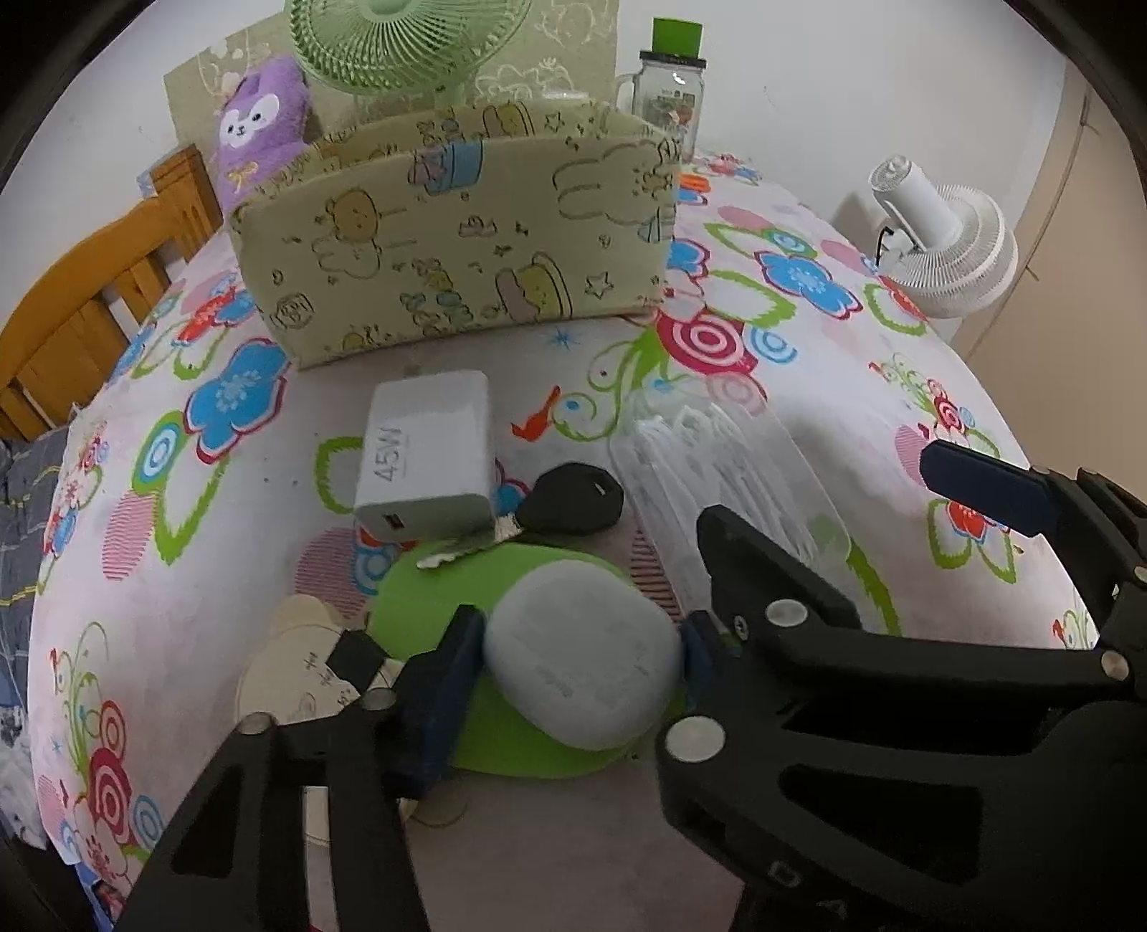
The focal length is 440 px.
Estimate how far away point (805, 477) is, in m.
0.169
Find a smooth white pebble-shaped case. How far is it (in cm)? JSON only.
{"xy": [583, 659], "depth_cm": 10.4}
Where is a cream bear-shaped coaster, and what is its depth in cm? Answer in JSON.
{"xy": [294, 674], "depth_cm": 10.9}
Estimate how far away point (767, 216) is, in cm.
31.6
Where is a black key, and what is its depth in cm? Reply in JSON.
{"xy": [569, 497], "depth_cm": 15.4}
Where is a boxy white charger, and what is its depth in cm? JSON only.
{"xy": [429, 451], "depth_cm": 13.8}
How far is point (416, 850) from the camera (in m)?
0.097
